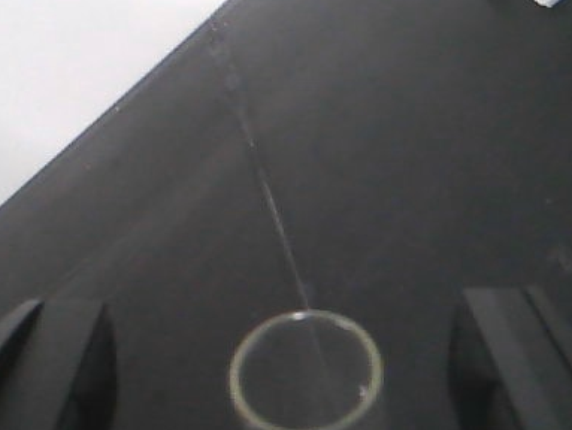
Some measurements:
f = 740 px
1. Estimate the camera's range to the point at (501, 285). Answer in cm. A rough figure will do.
The depth is 28 cm.
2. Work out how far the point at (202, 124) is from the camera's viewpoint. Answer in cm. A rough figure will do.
I'd say 52 cm.
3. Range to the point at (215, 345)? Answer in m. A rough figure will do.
Approximately 0.38 m.
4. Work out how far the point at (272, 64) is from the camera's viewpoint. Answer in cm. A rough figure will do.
Maybe 50 cm.
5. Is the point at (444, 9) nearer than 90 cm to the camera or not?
Yep.
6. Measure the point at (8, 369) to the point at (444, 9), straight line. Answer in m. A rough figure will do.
Roughly 0.36 m in a straight line.
